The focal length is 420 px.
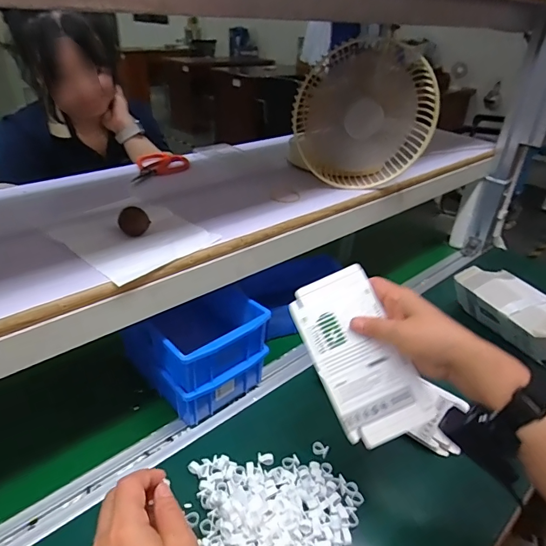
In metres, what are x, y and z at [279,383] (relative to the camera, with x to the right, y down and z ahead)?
(0.009, 0.152, 0.580)

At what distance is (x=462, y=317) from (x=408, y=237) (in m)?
0.307

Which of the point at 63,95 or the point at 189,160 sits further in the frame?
the point at 63,95

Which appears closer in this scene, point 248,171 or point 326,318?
point 326,318

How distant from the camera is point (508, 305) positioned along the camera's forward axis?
0.643 m

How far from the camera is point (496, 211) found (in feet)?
2.957

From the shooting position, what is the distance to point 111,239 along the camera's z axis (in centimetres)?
44.5

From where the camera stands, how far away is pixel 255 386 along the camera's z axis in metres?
0.589

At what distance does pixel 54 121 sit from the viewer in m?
0.891

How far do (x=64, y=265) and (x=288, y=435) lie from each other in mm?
323

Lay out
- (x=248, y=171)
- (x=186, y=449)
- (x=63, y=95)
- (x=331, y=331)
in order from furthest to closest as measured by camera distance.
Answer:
(x=63, y=95) > (x=248, y=171) > (x=186, y=449) > (x=331, y=331)

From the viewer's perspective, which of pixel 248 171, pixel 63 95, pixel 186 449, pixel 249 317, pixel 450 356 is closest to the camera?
pixel 450 356

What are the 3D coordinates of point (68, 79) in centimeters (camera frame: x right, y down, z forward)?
(-41.0, -38.8, 83.8)

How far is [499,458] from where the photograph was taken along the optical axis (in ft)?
1.188

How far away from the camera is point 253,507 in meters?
0.418

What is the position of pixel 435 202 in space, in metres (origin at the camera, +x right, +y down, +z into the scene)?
(0.377, -0.162, 0.967)

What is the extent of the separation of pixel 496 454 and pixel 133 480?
30.5cm

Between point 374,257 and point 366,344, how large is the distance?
75.4 centimetres

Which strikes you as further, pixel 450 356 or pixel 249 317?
pixel 249 317

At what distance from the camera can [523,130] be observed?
80.3 cm

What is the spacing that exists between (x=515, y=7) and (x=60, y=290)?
848 millimetres

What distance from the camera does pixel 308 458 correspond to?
48.6 centimetres

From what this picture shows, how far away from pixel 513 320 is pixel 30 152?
997mm
